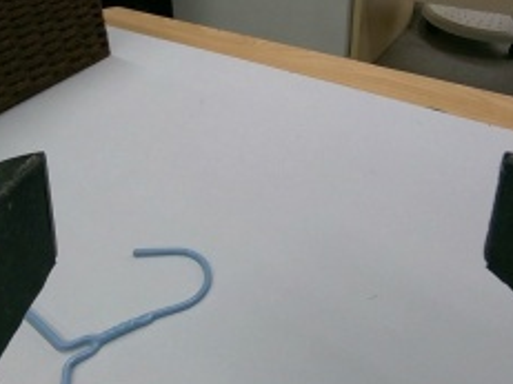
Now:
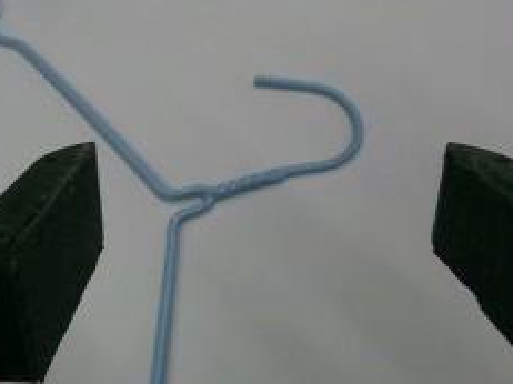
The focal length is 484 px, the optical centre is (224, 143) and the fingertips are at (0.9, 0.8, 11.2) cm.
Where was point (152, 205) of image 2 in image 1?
[51, 356]
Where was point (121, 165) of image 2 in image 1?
[30, 330]
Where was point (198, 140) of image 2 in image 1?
[90, 303]
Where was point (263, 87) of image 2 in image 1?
[139, 257]
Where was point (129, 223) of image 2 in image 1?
[32, 375]
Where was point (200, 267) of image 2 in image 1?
out of view
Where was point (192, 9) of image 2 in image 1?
[91, 208]
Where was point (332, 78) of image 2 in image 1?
[189, 242]
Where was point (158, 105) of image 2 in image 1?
[61, 281]
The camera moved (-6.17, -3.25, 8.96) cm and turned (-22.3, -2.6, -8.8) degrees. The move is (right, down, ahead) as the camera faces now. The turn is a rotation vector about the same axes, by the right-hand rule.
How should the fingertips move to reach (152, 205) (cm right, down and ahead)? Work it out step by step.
Match in image 1: (51, 356)
Lens distortion: small
Without the rotation = (51, 356) rotated by (22.3, 2.6, 8.8) degrees = (74, 130)
Parallax in x = 74 - 152 = -78 px
Pixels from centre = 74 - 224 = -150 px
Depth = (focal length · move right - pixels from centre · move ahead) / parallax = (484 · (-6.17) - (-150) · 8.96) / (-78) = (-2986.28 - (-1344)) / (-78) = -1642.28 / (-78) = 21.1 cm
Right of the camera = (x - centre x) · depth / focal length = (152 - 224) · 21.1 / 484 = -3.1 cm
Down from the camera = (y - centre y) · depth / focal length = (205 - 143) · 21.1 / 484 = 2.7 cm
From the fingertips = (right, down, depth) - fingertips = (-3.1, 2.7, 21.1) - (0.9, 0.8, 11.2) = (-4.0, 1.9, 9.9) cm
Would the fingertips close on that exact spot? no
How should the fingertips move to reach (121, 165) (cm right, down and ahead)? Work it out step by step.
Match in image 1: (30, 330)
Lens distortion: small
Without the rotation = (30, 330) rotated by (22.3, 2.6, 8.8) degrees = (55, 105)
Parallax in x = 55 - 121 = -66 px
Pixels from centre = 55 - 224 = -169 px
Depth = (focal length · move right - pixels from centre · move ahead) / parallax = (484 · (-6.17) - (-169) · 8.96) / (-66) = (-2986.28 - (-1514.24)) / (-66) = -1472.04 / (-66) = 22.3 cm
Right of the camera = (x - centre x) · depth / focal length = (121 - 224) · 22.3 / 484 = -4.7 cm
Down from the camera = (y - centre y) · depth / focal length = (165 - 143) · 22.3 / 484 = 1.0 cm
From the fingertips = (right, down, depth) - fingertips = (-4.7, 1.0, 22.3) - (0.9, 0.8, 11.2) = (-5.6, 0.2, 11.1) cm
Would the fingertips close on that exact spot? no
